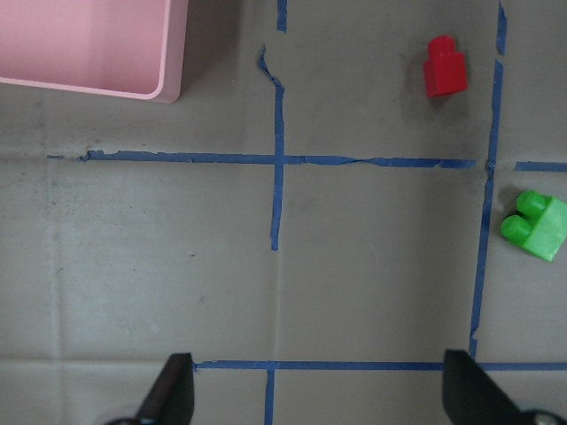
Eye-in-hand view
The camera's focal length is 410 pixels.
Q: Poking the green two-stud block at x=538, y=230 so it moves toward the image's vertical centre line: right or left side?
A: right
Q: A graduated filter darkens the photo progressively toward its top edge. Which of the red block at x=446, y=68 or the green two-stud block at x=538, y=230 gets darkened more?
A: the red block
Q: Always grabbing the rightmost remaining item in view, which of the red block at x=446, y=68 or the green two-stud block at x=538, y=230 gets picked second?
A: the red block
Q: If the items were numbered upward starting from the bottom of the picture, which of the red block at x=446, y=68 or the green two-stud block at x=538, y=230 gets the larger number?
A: the red block
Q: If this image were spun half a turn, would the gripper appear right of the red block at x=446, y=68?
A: yes
